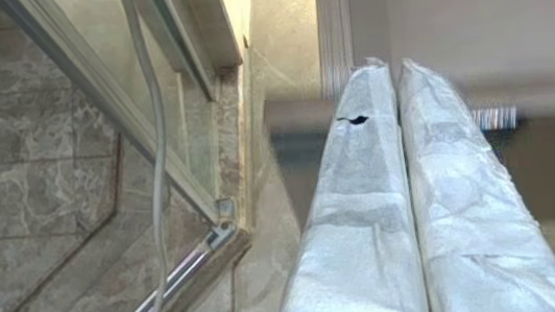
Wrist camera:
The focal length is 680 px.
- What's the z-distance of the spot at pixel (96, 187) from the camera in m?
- Close to 0.697m.
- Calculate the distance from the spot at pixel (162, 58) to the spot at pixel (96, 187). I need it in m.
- They're about 0.224m apart.
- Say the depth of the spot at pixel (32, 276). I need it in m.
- 0.664m.
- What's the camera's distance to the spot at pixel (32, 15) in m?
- The spot at pixel (32, 15) sits about 0.275m away.
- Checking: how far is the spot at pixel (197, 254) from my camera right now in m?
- 0.643m.
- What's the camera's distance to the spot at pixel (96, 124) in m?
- About 0.680m from the camera.
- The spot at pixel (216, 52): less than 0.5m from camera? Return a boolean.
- False
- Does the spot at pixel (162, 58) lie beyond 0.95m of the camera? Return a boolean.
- False
